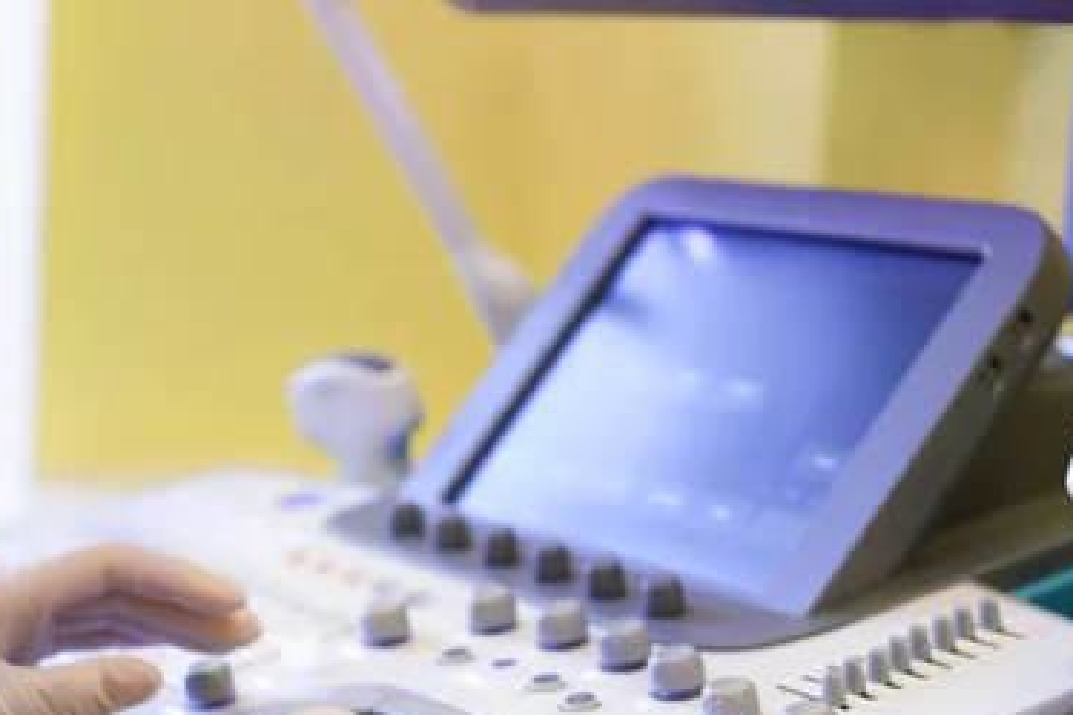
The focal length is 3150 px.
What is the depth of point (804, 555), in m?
1.255
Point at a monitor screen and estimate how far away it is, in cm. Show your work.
Location: (712, 394)
Endpoints: (494, 521), (971, 256)
Size in pixels = sqrt((971 - 494)^2 + (521 - 256)^2) = 546 px
True size ≈ 23.3 cm
Depth = focal length * true size / size in pixels = 3150 * 23.3 / 546 = 134.4 cm
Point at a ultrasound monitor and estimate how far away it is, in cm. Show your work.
Location: (738, 403)
Endpoints: (400, 547), (1065, 259)
Size in pixels = sqrt((1065 - 400)^2 + (547 - 259)^2) = 725 px
True size ≈ 30.6 cm
Depth = focal length * true size / size in pixels = 3150 * 30.6 / 725 = 133.0 cm
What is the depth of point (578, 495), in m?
1.371
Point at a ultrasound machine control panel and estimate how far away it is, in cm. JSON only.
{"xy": [580, 601], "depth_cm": 128.5}
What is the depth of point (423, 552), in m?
1.371
